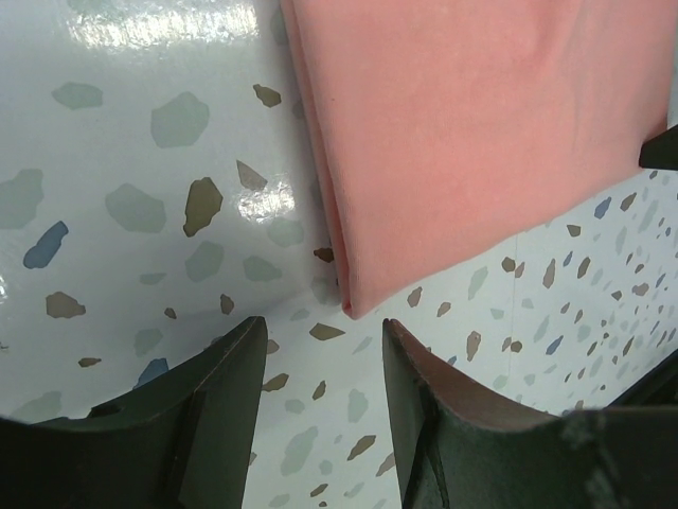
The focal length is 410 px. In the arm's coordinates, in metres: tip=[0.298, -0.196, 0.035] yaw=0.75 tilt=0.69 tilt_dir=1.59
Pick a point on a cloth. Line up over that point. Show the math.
Cloth: at (467, 119)
Where the gripper would land: (293, 297)
Gap right in the picture ≈ 0.067 m
Gap up in the picture ≈ 0.070 m
Picture right, in the arm's axes = (cos(yaw), sin(yaw)) = (cos(0.75), sin(0.75)) = (0.732, 0.682)
Picture up, in the arm's axes = (-sin(yaw), cos(yaw)) = (-0.682, 0.732)
Move = gap right · picture right + gap up · picture up = 0.067 · (0.732, 0.682) + 0.070 · (-0.682, 0.732) = (0.001, 0.097) m
Goal = tip + move = (0.298, -0.196) + (0.001, 0.097) = (0.299, -0.099) m
Length of the move = √(0.001² + 0.097²) = 0.097 m
Lined up to begin with (within 0.02 m)? 0.097 ≥ 0.02, so no
